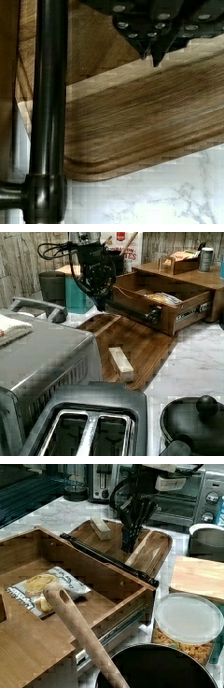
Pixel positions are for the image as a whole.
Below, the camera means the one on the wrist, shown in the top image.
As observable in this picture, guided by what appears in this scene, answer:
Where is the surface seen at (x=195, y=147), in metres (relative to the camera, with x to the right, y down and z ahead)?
(0.067, 0.028, 0.237)

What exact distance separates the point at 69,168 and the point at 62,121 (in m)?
0.07

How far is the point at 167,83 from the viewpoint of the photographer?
24.9 cm

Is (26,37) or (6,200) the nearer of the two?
(6,200)

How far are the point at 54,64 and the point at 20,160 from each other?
114 millimetres

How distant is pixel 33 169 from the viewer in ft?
0.58

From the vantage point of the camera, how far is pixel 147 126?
24.4 cm

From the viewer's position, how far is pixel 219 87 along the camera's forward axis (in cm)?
24.4

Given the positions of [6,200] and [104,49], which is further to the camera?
[104,49]

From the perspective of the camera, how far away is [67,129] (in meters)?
0.25

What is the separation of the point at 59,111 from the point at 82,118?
6.7cm

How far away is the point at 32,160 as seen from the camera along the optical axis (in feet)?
0.58

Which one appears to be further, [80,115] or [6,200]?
[80,115]

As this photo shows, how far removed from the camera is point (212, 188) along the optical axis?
24.4cm

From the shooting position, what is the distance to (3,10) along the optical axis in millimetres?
234

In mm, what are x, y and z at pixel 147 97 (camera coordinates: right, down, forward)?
(31, -12, 248)

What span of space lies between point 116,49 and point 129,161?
100 mm
